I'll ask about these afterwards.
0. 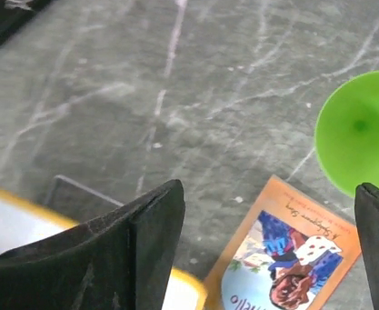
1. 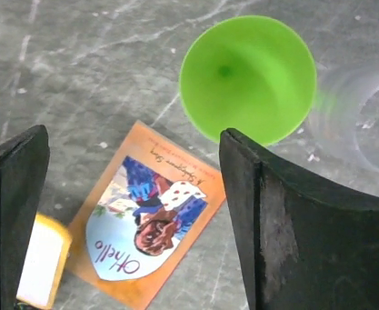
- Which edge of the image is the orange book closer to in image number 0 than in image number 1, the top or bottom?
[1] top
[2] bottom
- [2]
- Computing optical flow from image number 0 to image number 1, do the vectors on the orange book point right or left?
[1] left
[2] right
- [1]
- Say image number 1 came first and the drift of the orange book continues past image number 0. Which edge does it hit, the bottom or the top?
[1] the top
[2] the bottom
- [2]
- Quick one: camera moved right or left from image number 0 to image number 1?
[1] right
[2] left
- [1]
